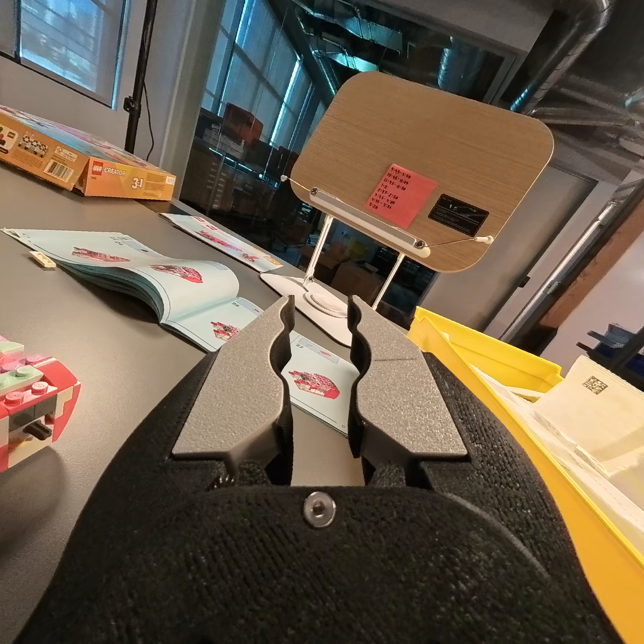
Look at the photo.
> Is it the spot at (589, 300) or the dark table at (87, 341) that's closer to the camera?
the dark table at (87, 341)
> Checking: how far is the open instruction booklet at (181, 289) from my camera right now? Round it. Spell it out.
ten inches
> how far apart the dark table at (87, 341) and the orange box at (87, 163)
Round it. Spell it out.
fifteen inches
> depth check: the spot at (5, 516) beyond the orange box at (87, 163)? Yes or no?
no
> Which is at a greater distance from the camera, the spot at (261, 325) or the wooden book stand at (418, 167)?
the wooden book stand at (418, 167)
